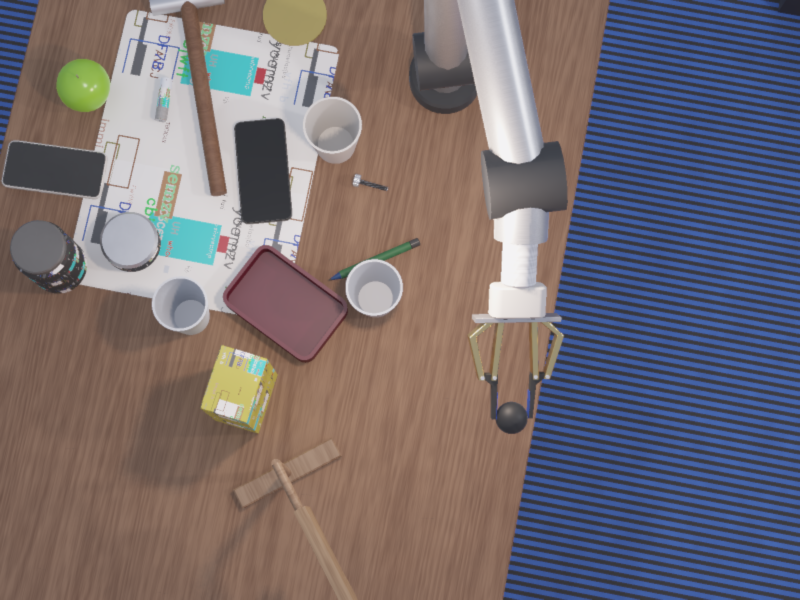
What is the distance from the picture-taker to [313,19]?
7.436 ft

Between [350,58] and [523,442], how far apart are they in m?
0.635

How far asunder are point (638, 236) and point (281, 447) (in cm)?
117.9

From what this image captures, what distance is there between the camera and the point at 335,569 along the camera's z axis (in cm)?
192.3

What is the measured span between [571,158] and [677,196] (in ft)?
2.985

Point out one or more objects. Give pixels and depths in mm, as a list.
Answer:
- box [239, 389]: 2004 mm

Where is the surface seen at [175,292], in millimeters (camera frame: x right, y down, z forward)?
(-322, -11, 2139)

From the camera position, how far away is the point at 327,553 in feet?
6.322

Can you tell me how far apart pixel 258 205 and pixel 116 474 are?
0.444 m

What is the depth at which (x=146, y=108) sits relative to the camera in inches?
88.45

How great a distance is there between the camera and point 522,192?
5.631 feet

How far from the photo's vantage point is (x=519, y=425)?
5.944 ft

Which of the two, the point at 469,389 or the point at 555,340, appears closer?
the point at 555,340

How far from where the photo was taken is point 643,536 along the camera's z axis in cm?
295.9

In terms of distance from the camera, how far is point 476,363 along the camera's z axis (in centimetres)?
179.5

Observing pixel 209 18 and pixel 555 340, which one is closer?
pixel 555 340

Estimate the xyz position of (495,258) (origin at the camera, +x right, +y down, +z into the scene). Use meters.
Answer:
(0.141, -0.061, 2.204)
